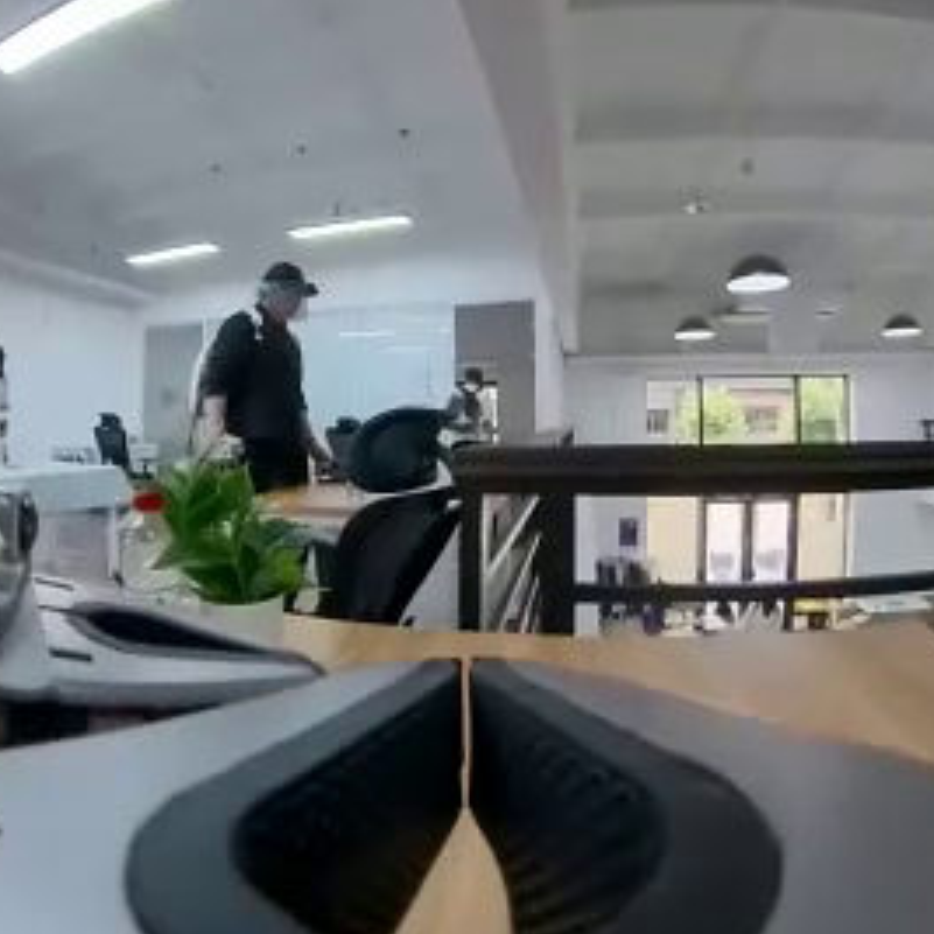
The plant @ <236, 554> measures 16 centimeters across.
